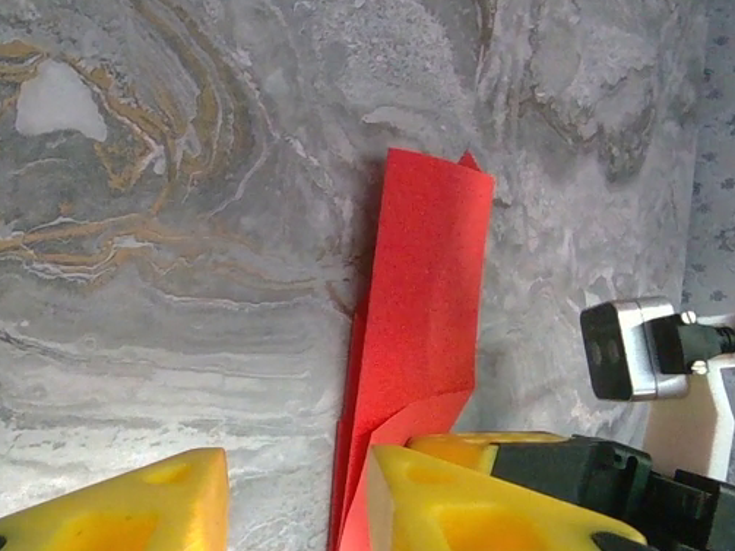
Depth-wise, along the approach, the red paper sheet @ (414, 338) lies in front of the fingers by 12.8 centimetres.
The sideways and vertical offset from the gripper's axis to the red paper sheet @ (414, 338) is 4.9 centimetres to the right and 5.6 centimetres down.
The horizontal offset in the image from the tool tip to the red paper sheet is 4.9 centimetres to the right.
